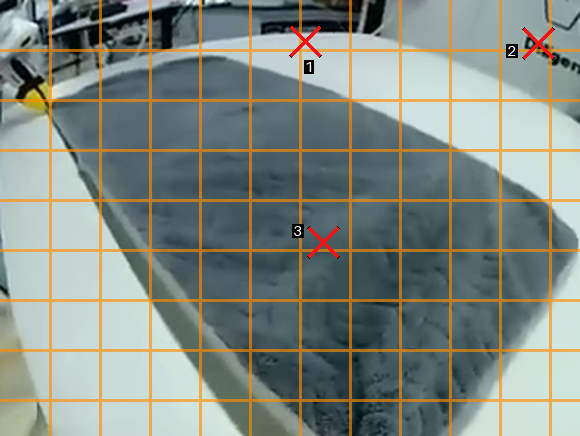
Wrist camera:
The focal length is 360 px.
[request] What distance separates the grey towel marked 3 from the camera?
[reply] The depth is 22.3 cm.
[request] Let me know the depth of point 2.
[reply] The depth is 190.6 cm.
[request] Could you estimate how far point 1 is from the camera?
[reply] It's roughly 91.0 cm from the lens.
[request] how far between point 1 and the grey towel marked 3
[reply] Around 85.7 cm.
